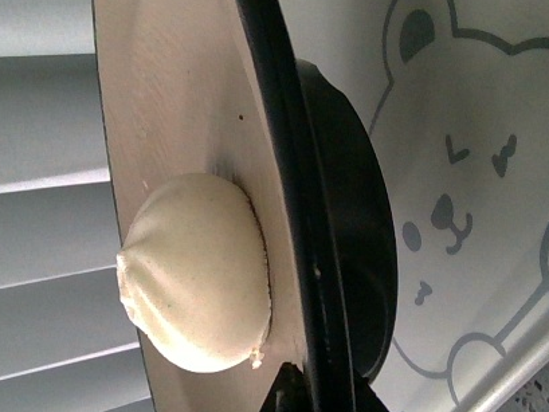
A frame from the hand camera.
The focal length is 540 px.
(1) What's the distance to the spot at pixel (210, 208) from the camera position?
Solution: ~14.0 centimeters
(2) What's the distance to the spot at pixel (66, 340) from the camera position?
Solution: ~57.2 centimeters
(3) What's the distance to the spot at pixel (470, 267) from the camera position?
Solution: ~14.9 centimeters
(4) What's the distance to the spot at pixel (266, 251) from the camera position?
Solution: ~13.9 centimeters
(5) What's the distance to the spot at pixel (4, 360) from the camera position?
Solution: ~55.0 centimeters
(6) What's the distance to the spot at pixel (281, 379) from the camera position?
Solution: ~8.8 centimeters
